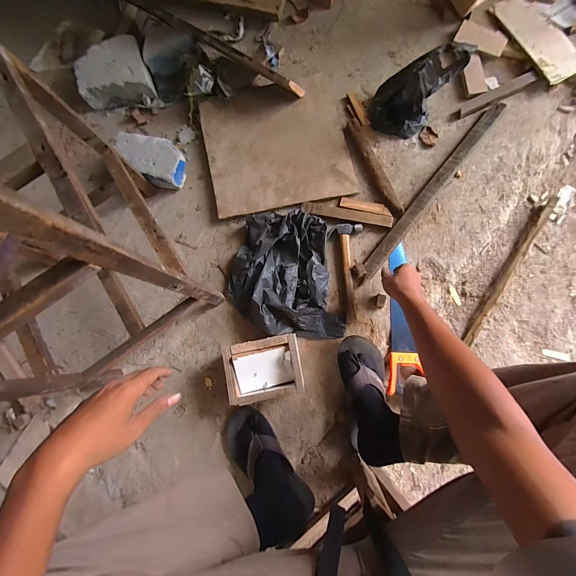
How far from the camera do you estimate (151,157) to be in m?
0.717

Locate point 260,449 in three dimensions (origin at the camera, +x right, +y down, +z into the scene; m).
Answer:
(-0.059, 0.347, 0.595)

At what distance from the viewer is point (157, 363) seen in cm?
71.5

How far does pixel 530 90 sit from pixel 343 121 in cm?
50.6

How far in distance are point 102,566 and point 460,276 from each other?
84.0 centimetres

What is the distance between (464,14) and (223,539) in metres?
1.323

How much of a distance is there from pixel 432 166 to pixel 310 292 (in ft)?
1.556

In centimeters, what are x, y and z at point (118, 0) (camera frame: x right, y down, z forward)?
(-52.5, -88.8, 85.7)

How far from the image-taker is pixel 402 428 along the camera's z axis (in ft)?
1.701

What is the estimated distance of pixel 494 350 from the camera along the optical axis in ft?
2.249

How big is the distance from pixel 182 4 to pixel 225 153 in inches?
21.10

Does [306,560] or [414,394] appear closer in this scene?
[306,560]

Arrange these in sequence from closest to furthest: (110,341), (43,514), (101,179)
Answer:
(43,514) < (110,341) < (101,179)

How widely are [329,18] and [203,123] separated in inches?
19.91

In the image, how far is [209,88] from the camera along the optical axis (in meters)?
0.745

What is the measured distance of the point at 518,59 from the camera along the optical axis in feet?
2.443

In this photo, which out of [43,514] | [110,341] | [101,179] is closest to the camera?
[43,514]

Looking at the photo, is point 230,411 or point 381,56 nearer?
point 230,411

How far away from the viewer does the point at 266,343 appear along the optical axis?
0.592 m

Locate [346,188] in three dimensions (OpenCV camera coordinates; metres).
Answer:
(0.156, -0.264, 0.734)

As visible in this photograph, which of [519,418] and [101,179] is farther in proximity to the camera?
[101,179]

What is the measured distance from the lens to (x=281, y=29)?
82.8 cm

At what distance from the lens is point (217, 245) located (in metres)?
0.744
